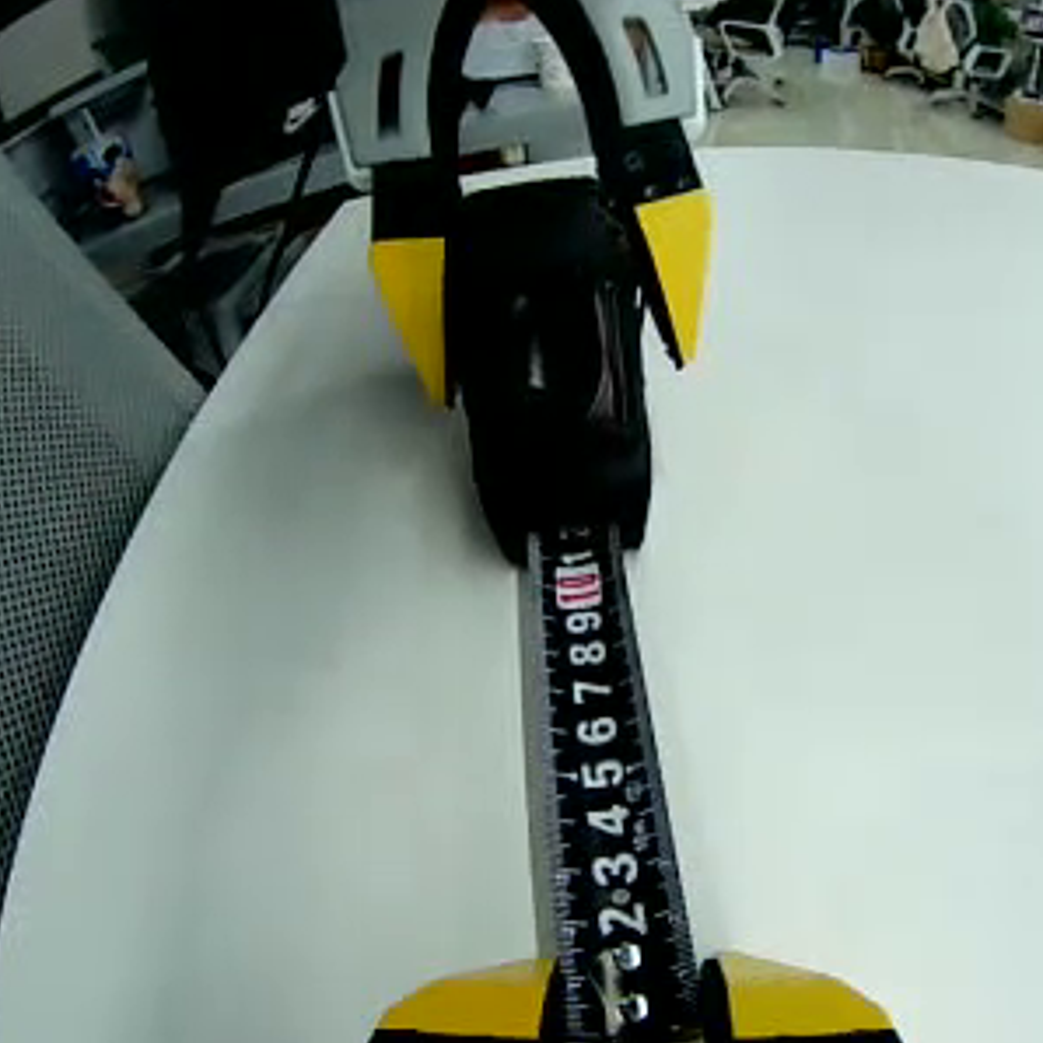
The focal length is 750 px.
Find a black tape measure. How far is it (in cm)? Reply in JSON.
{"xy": [628, 971], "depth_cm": 11.8}
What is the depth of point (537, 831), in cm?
14.5
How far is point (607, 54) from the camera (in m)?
0.154
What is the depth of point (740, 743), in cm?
15.5
